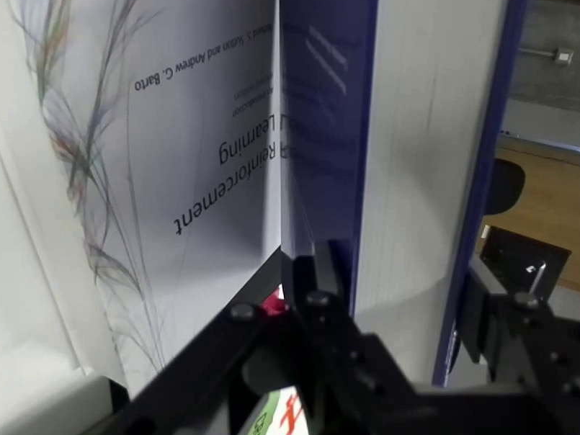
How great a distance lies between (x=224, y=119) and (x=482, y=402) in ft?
0.650

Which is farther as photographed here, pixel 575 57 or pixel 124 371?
pixel 575 57

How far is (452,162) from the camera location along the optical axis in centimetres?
13.2

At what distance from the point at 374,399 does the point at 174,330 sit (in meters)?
0.203

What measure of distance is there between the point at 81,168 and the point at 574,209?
3820 mm

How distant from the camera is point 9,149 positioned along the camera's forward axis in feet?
0.631

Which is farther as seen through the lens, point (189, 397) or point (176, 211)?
point (176, 211)

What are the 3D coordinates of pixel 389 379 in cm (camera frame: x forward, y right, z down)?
(9.1, 1.8, 3.0)

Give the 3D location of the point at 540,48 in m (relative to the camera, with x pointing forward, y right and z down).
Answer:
(3.089, 1.583, -1.067)

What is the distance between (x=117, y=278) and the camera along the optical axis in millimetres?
216

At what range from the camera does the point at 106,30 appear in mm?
173

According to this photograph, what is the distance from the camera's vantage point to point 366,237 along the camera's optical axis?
0.142m

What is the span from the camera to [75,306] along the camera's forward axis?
9.28 inches

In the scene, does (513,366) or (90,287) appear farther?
(90,287)

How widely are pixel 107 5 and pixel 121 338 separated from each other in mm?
144

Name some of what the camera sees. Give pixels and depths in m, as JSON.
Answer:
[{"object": "white book", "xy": [201, 113], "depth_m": 0.237}, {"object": "blue book", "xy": [428, 135], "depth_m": 0.129}]

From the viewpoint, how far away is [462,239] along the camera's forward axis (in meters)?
0.142

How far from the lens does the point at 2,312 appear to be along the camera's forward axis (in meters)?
0.219
